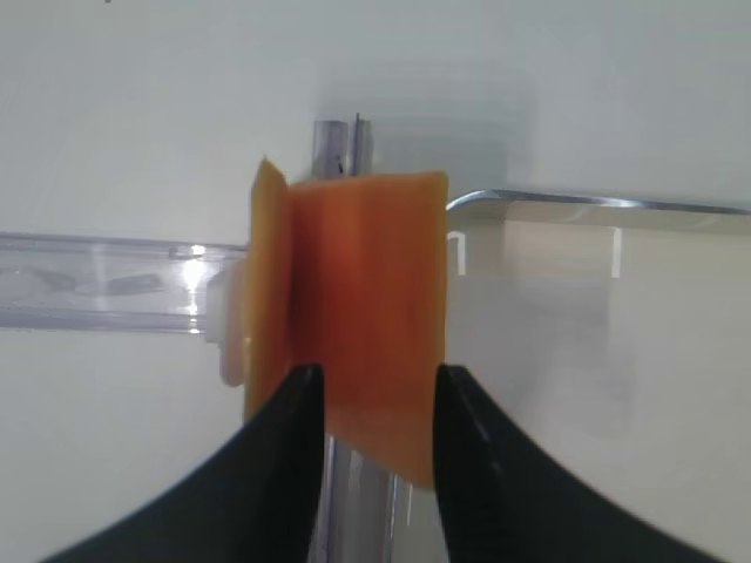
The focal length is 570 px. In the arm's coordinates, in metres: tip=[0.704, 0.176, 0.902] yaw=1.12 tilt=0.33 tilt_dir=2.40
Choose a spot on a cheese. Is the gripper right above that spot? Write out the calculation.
Cheese: at (373, 305)
Where the gripper would land: (364, 345)
Error right in the image ~ 0.002 m
Error up in the image ~ 0.011 m
Image right, in the arm's axes = (cos(yaw), sin(yaw)) = (cos(1.12), sin(1.12)) = (0.436, 0.900)
Image up, in the arm's axes = (-sin(yaw), cos(yaw)) = (-0.900, 0.436)
Move = error right * image right + error up * image up = 0.002 * (0.436, 0.900) + 0.011 * (-0.900, 0.436) = (-0.009, 0.007) m
Target = tip + move = (0.704, 0.176) + (-0.009, 0.007) = (0.695, 0.183) m
Distance to move = sqrt((-0.009)**2 + 0.007**2) = 0.011 m
Lined up (within 0.02 m)? 0.011 < 0.02, so yes
